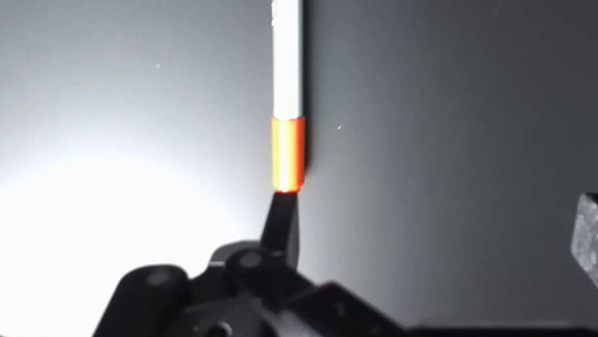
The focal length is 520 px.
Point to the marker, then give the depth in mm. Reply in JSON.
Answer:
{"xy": [287, 47], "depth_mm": 288}

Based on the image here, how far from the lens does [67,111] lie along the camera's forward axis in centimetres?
31.6

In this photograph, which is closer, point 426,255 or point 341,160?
point 341,160

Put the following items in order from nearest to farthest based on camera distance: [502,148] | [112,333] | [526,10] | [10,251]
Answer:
[112,333], [526,10], [502,148], [10,251]

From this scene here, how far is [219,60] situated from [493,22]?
16.2cm

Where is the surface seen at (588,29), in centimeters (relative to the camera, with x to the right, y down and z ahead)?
(17.4, -8.3, 29.4)

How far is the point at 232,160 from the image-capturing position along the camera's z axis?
32.5 centimetres

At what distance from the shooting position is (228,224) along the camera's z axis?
13.45 inches

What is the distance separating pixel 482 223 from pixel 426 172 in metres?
0.06

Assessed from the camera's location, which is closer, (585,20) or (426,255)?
(585,20)

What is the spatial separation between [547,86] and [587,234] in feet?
0.62

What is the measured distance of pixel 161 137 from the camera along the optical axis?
0.32m

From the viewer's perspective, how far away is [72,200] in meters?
0.34

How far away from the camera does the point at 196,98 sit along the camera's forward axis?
1.022ft

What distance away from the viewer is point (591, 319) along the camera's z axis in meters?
0.37

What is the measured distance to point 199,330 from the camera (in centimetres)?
11.5

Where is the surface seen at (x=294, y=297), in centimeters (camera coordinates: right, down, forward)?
(-0.1, 2.4, 9.7)

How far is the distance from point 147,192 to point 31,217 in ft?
0.24
